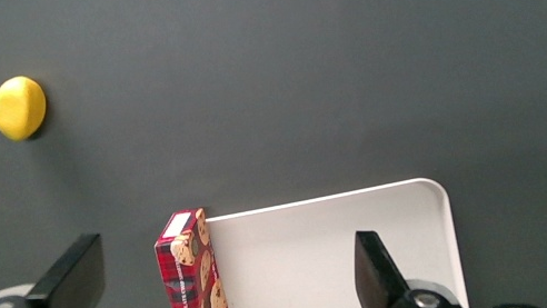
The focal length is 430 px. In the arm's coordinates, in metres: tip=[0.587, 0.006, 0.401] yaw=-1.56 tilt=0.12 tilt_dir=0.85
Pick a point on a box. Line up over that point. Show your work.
Box: pixel (191, 284)
Spot straight below the gripper: (273, 110)
Error right in the image ≈ -0.092 m
Error up in the image ≈ -0.193 m
Image right, in the arm's axes = (cos(yaw), sin(yaw)) = (cos(-1.56), sin(-1.56)) = (0.011, -1.000)
Image up, in the arm's axes = (-sin(yaw), cos(yaw)) = (1.000, 0.011)
Move = error right × image right + error up × image up = -0.092 × (0.011, -1.000) + (-0.193) × (1.000, 0.011) = (-0.194, 0.090) m
New position = tip + move = (0.587, 0.006) + (-0.194, 0.090) = (0.393, 0.096) m
Distance to move = √((-0.194)² + 0.090²) = 0.214 m
Lined up to begin with (within 0.02 m)? 0.214 ≥ 0.02, so no
